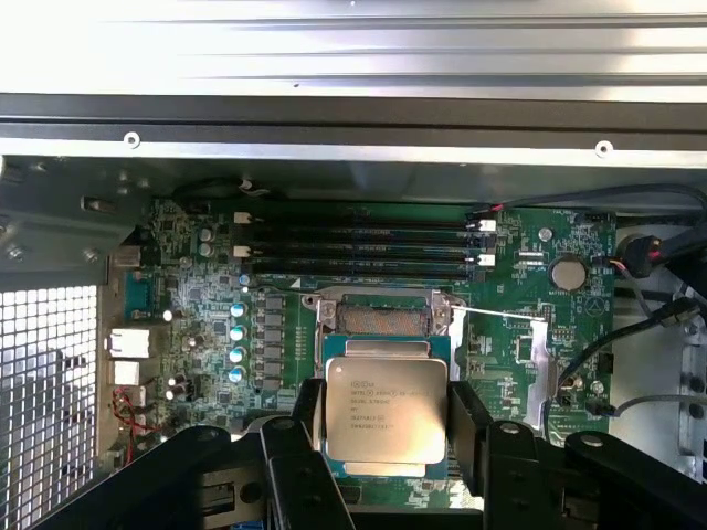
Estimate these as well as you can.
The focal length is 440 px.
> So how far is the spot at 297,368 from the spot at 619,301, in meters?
0.217
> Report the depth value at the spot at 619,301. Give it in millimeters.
287
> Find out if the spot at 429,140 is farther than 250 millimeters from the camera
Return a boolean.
False
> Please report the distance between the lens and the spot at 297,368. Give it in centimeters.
28.0
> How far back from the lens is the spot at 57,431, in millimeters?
309
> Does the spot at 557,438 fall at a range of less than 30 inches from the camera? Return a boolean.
True
